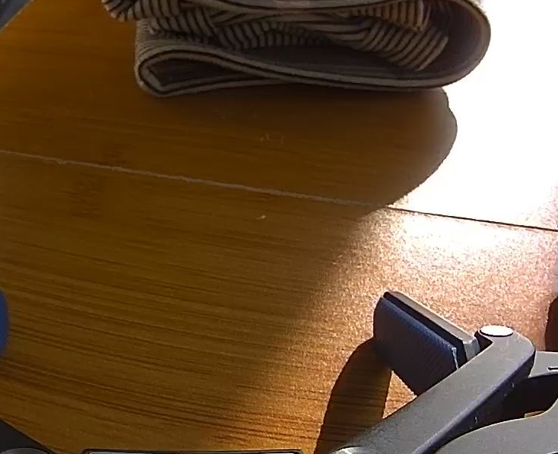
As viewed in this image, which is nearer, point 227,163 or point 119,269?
point 119,269

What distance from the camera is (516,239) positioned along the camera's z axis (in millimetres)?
186

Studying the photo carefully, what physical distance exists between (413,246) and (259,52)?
10.5 cm

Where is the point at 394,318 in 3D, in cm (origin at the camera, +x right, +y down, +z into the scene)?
(2.7, 2.1, 12.9)

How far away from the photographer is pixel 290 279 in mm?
164

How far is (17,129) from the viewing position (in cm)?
19.8

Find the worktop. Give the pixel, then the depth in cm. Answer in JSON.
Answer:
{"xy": [188, 236], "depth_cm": 17.1}

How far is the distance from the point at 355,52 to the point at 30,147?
0.14 meters

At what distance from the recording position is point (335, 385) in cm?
14.2

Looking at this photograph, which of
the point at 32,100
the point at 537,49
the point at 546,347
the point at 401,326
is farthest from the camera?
the point at 537,49

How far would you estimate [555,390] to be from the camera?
90 millimetres

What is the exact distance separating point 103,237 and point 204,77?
8.7 cm

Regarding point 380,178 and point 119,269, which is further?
point 380,178

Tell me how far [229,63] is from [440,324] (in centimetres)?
14.0

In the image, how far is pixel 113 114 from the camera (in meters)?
0.21

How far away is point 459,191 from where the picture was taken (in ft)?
0.66

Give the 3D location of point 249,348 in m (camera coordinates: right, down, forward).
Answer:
(-0.007, 0.032, 0.147)

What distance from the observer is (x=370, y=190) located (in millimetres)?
196
